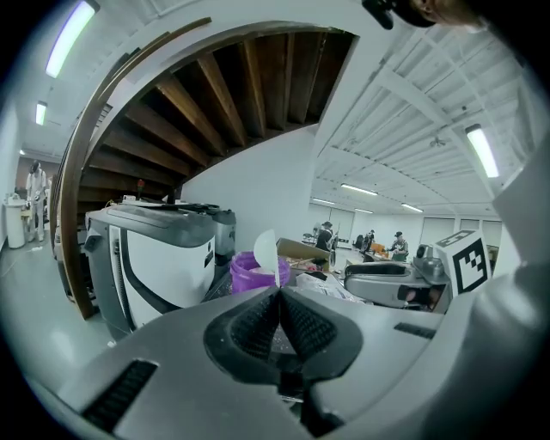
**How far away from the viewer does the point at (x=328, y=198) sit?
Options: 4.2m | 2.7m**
4.2m

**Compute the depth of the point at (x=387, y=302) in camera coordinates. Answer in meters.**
0.1m

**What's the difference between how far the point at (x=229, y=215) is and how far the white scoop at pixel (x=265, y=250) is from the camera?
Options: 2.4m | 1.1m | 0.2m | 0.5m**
1.1m

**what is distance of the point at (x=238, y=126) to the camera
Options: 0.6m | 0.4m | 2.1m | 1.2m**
1.2m

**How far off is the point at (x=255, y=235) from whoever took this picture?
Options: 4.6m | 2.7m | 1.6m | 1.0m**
1.6m

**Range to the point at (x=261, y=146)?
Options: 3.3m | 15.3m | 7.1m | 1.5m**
1.5m

